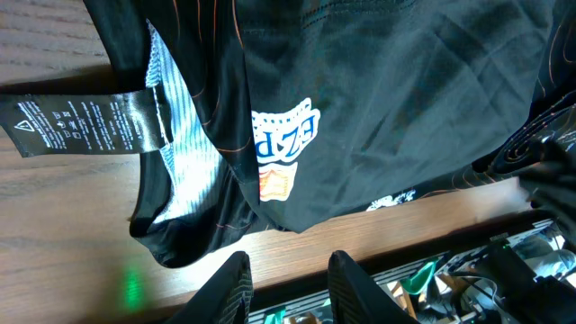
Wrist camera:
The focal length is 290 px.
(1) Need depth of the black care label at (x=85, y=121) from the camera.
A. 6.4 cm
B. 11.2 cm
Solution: B. 11.2 cm
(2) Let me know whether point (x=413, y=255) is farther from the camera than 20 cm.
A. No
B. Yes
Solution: B. Yes
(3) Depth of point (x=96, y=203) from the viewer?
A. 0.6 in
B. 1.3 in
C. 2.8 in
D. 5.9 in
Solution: D. 5.9 in
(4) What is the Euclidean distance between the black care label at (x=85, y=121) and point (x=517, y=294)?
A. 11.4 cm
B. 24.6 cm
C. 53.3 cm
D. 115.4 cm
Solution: C. 53.3 cm
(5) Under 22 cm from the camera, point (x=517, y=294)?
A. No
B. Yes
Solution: A. No
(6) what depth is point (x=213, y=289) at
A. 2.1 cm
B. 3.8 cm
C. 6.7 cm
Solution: C. 6.7 cm
